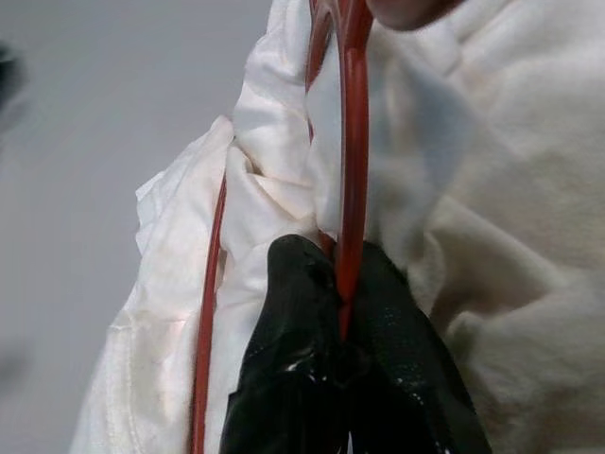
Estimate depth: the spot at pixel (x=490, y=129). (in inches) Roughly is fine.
3 inches
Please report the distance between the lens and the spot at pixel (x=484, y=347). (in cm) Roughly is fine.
7 centimetres
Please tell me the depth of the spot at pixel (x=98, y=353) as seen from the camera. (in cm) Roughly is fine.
19 centimetres
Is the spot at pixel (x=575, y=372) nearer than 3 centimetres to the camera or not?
no
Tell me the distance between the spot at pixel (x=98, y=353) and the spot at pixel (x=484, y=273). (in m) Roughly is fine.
0.19 metres
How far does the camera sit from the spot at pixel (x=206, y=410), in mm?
117 millimetres
